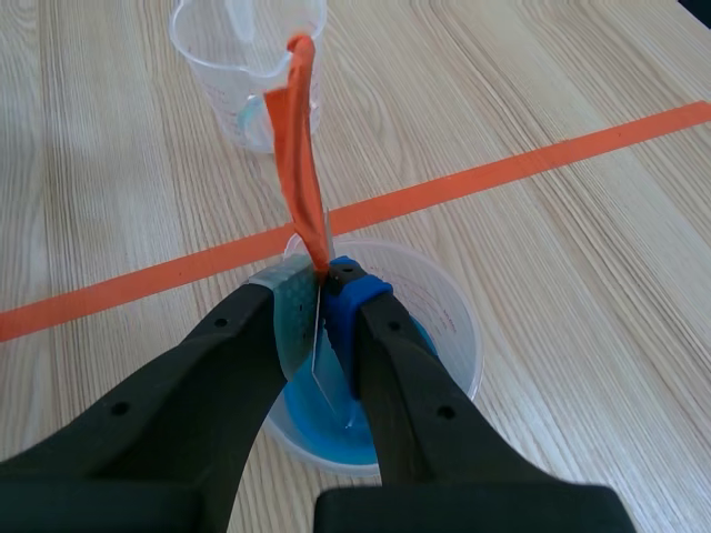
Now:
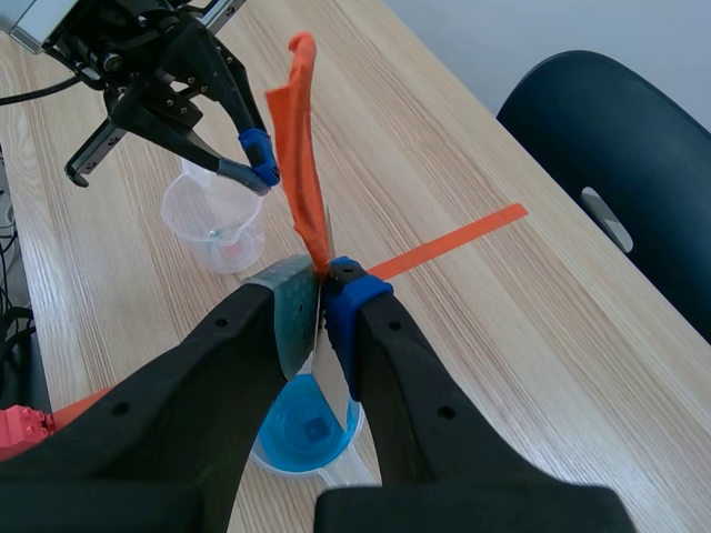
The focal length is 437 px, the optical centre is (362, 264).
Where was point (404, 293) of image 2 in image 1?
[525, 208]
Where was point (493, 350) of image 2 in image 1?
[668, 307]
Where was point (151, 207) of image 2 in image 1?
[172, 65]
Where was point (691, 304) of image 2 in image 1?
out of view
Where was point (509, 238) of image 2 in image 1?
[690, 147]
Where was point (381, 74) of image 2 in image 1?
out of view
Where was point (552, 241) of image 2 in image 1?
out of view
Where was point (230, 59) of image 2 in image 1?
out of view
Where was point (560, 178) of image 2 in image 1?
out of view
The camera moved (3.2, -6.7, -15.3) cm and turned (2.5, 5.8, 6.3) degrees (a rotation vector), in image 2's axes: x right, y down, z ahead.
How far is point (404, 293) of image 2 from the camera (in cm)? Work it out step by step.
Same point in image 1: (525, 208)
Lens distortion: small
Without the rotation = (525, 208) rotated by (-2.5, -5.8, -6.3) degrees = (470, 214)
Disparity in y = 214 − 293 = -79 px
Pixels from centre = 214 − 264 = -50 px
Depth = (focal length × move down − pixels from centre × move ahead) ÷ disparity = (437 × (-6.7) − (-50) × (-15.3)) ÷ (-79) = (-2927.9 − 765) ÷ (-79) = -3692.9 ÷ (-79) = 46.7 cm
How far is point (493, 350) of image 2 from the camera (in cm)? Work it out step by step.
Same point in image 1: (668, 307)
Lens distortion: small
Without the rotation = (668, 307) rotated by (-2.5, -5.8, -6.3) degrees = (611, 293)
Disparity in x = 611 − 493 = 118 px
Pixels from centre = 611 − 362 = 249 px
Depth = (focal length × move right − pixels from centre × move ahead) ÷ disparity = (437 × 3.2 − 249 × (-15.3)) ÷ 118 = (1398.4 − (-3809.7)) ÷ 118 = 5208.1 ÷ 118 = 44.1 cm
